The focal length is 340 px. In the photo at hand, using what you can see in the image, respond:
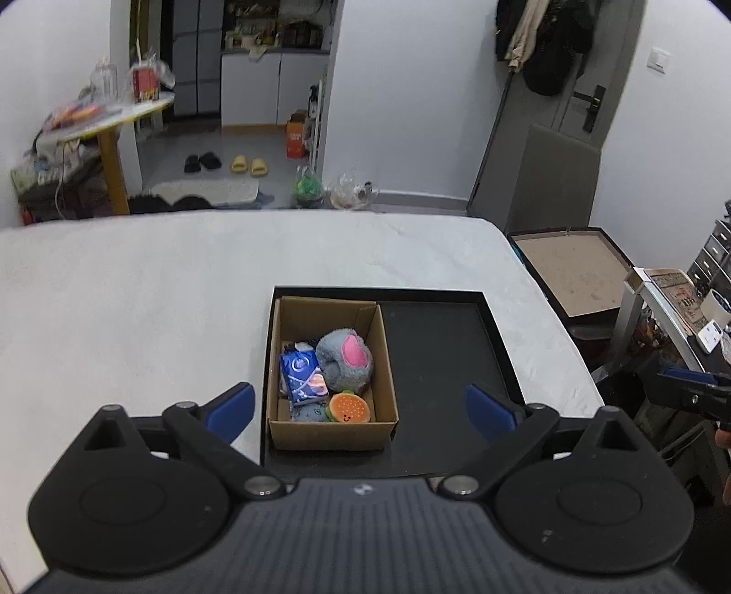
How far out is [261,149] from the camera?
2.067 m

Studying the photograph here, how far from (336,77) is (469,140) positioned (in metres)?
0.726

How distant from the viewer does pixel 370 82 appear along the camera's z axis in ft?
4.180

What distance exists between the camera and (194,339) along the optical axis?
489 millimetres

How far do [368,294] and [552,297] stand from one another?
1.371ft

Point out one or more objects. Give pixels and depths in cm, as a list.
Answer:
- burger toy [350, 408]: 39.8 cm
- black tray [439, 357]: 52.6 cm
- grey-and-pink plush [345, 359]: 41.1 cm
- bed [137, 293]: 53.7 cm
- blue packet [304, 379]: 40.8 cm
- cardboard box [330, 427]: 33.5 cm

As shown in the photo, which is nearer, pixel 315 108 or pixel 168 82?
pixel 168 82

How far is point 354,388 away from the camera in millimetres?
419

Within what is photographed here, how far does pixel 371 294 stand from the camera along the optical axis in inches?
22.83

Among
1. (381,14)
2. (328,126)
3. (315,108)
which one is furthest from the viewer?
(315,108)

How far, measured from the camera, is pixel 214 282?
585 millimetres

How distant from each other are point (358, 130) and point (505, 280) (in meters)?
1.093

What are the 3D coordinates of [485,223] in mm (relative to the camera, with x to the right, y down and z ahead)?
(335, -209, 863)

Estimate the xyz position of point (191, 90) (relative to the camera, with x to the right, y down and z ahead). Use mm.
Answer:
(-1467, -1819, 2270)

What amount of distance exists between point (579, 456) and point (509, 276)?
2.335 feet

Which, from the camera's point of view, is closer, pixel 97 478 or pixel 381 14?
pixel 97 478

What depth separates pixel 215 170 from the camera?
70.33 inches

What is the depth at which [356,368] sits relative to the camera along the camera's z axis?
41.3 centimetres
